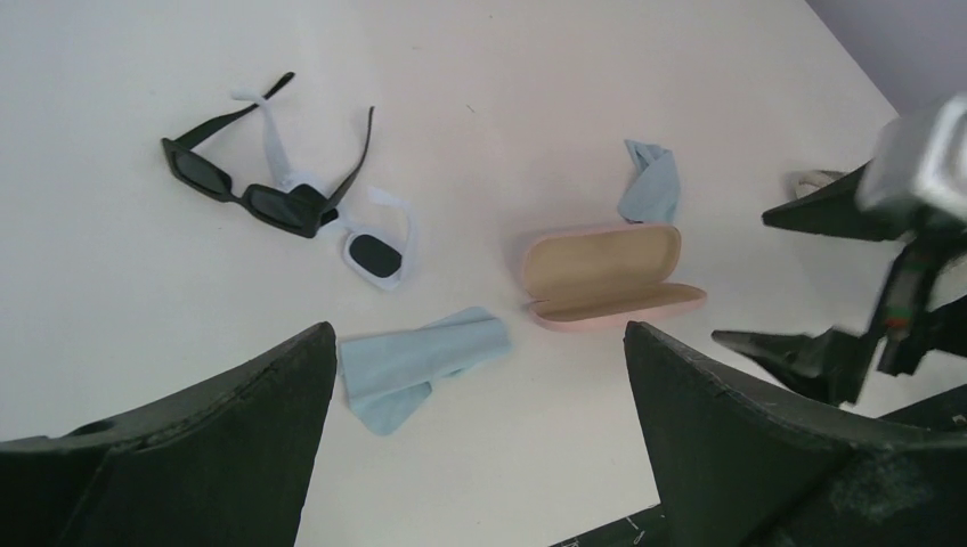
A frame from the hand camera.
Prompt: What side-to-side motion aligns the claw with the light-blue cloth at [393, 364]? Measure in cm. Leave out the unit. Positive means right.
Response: -7.2

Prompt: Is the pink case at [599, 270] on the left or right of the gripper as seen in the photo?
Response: right

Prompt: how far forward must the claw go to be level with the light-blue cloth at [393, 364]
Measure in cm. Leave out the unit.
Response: 11.6

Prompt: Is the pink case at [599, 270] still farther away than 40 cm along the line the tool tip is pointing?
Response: Nope

